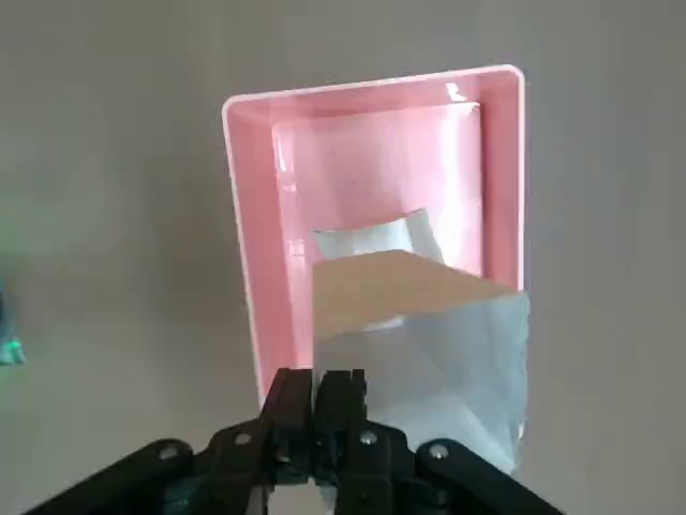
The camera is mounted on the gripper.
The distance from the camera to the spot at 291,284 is 0.470 m.
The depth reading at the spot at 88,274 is 0.504 m.
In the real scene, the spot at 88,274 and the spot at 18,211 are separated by 0.112 m, point to point.
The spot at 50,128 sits 0.472 m from the camera.
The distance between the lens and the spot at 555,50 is 0.388 m.
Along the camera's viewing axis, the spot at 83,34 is 0.445 m out.
